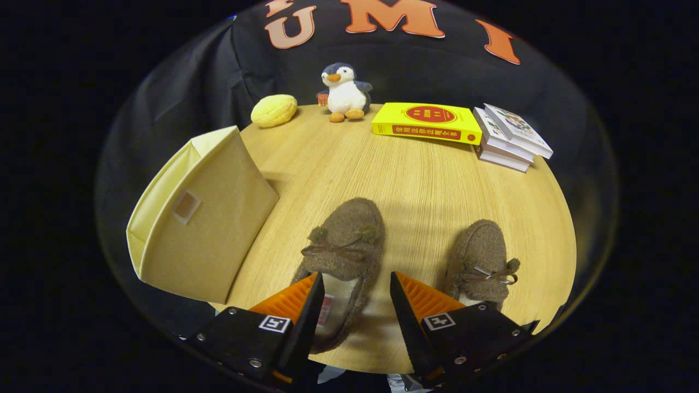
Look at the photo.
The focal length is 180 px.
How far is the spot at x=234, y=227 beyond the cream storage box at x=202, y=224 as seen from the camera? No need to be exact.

57 millimeters

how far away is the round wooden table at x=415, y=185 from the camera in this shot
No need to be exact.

304 millimeters

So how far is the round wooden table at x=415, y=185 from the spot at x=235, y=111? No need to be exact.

1088 millimeters

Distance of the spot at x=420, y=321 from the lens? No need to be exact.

71 millimeters

